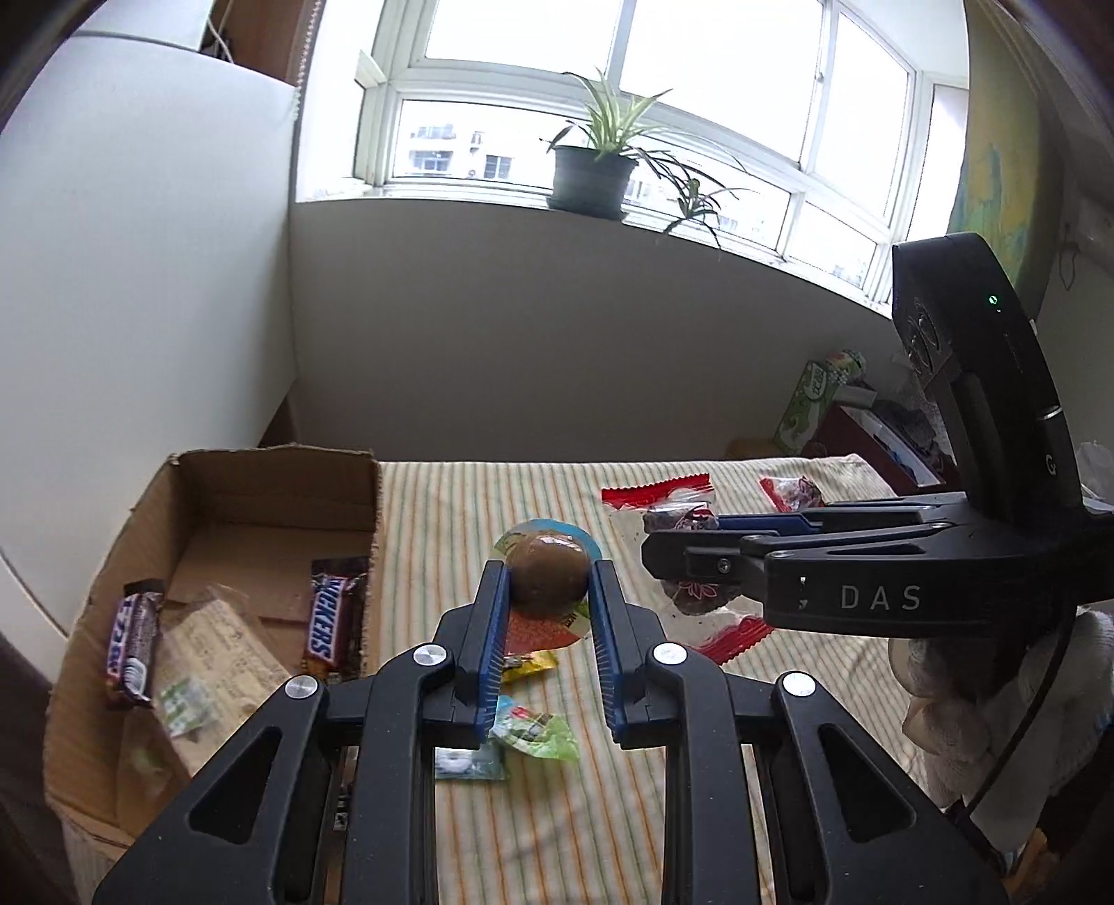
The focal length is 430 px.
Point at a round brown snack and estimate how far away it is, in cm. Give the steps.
Pixel: (547, 564)
Opposite edges: (546, 531), (551, 617)
Span in the image = √((551 - 546)² + (617 - 531)²) = 86 px
Physical span ≈ 2.4 cm
Depth = focal length · physical span / span in the image = 430 · 2.4 / 86 = 12.0 cm
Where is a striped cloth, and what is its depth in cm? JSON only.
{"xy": [489, 828], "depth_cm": 14.3}
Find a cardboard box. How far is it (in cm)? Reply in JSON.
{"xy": [241, 520], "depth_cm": 25.0}
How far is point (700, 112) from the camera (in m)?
1.097
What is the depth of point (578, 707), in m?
0.206
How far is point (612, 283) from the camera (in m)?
0.692
